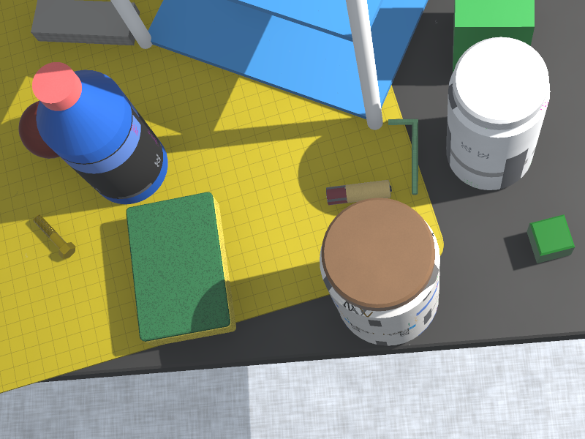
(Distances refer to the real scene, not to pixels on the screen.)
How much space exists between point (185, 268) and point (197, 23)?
22.2cm

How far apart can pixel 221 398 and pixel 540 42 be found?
3.307 ft

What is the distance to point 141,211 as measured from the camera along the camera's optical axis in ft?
2.496

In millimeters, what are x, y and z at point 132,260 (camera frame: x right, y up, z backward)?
(-124, -32, -750)

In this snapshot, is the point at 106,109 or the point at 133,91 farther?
the point at 133,91

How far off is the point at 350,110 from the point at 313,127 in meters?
0.034

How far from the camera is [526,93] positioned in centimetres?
63.0

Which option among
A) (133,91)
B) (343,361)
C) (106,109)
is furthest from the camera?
(343,361)

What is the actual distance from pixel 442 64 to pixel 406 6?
5.8 cm

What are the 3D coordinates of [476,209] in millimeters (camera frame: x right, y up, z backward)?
(144, 8, -757)

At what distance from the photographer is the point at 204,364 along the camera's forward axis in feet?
2.474

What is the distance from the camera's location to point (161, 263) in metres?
0.747

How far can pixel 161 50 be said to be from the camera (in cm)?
83.2

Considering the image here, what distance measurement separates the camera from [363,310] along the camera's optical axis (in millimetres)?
619

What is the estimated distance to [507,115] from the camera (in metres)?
0.628

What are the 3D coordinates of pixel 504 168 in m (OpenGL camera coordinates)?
(0.155, 0.037, -0.707)

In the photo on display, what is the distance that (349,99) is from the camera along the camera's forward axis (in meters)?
0.788

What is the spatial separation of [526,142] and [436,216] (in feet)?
0.376

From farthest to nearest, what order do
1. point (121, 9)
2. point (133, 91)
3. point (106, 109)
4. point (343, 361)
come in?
1. point (343, 361)
2. point (133, 91)
3. point (121, 9)
4. point (106, 109)

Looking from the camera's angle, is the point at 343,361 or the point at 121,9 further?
the point at 343,361

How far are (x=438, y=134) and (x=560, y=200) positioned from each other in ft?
0.357

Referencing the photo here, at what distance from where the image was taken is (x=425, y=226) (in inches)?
24.10
